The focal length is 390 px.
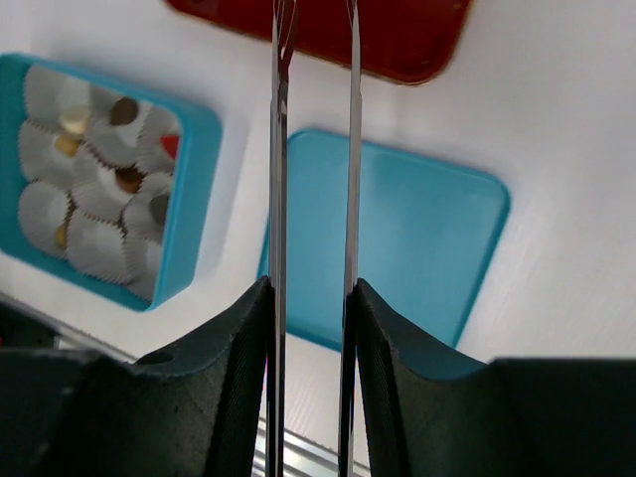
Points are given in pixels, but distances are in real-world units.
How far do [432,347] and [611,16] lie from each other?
0.292 meters

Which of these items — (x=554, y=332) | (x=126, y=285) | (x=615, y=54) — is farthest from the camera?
(x=126, y=285)

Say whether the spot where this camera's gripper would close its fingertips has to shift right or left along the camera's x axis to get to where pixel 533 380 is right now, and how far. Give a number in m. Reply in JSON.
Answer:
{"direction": "right", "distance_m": 0.021}

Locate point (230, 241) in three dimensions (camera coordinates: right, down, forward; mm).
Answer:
(-84, 4, 366)

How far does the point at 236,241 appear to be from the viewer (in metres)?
0.364

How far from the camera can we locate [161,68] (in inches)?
13.28

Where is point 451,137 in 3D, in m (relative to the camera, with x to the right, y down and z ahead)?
(0.101, -0.077, 0.296)

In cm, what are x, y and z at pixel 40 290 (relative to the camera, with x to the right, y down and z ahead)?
(-32.1, 6.0, 44.2)

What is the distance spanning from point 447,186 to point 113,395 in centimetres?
29.5

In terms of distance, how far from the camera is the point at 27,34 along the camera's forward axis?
1.180 ft

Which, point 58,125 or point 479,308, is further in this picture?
point 58,125

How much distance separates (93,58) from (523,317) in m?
0.438

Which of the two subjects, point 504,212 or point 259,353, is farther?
point 504,212

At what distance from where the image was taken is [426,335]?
94 mm

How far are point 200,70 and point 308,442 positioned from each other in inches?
14.80

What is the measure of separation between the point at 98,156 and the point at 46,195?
0.090 m

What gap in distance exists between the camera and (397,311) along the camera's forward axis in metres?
0.341

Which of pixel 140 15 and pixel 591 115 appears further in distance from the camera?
pixel 140 15

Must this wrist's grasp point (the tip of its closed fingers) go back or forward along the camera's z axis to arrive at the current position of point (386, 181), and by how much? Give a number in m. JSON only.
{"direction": "forward", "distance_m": 0.166}

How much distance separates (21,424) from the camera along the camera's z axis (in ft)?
0.101

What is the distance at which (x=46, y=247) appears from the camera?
389 millimetres

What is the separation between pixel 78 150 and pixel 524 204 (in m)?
0.380

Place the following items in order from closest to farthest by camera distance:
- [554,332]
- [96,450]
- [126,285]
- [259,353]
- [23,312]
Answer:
[96,450] < [259,353] < [554,332] < [126,285] < [23,312]

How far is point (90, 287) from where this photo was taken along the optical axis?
357mm

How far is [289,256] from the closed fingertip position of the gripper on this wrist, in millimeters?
205

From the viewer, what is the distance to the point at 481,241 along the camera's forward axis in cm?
30.8

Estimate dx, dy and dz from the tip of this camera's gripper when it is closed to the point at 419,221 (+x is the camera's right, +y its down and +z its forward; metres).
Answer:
(0.084, -0.032, 0.167)
